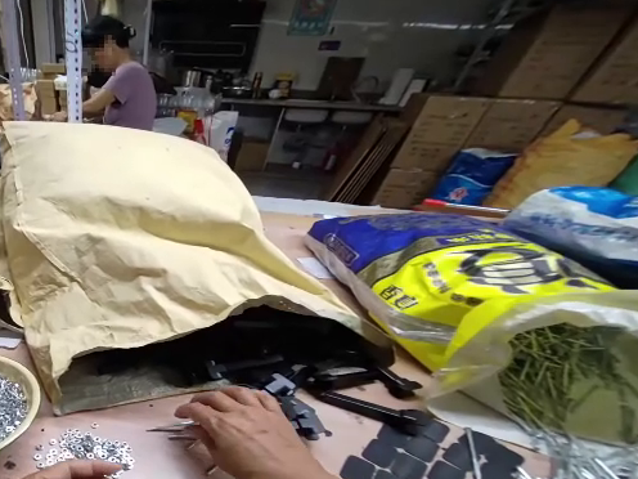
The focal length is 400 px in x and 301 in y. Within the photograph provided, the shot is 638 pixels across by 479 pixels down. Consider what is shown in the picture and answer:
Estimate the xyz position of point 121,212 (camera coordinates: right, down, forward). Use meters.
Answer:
(-0.259, -0.062, 0.549)

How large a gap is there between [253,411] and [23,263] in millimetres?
408

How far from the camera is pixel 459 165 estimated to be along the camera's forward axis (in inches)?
106.83

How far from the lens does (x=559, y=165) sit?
241.8 centimetres

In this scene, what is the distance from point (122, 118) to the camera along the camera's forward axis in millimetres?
1792

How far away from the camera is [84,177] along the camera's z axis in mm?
546

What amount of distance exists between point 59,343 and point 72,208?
10.67 inches

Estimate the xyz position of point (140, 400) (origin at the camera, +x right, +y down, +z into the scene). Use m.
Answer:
(-0.179, 0.241, 0.409)

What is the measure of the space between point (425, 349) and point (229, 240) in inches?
12.71

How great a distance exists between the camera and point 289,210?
48.97 inches

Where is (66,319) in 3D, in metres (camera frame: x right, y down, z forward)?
(-0.292, 0.124, 0.435)

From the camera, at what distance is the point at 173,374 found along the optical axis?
470mm

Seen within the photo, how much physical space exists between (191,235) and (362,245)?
1.128ft

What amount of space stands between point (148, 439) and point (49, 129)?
2.158ft

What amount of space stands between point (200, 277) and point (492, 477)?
40.0cm

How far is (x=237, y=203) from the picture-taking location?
2.151 feet

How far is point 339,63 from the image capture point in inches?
145.75

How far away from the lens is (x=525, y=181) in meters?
2.463
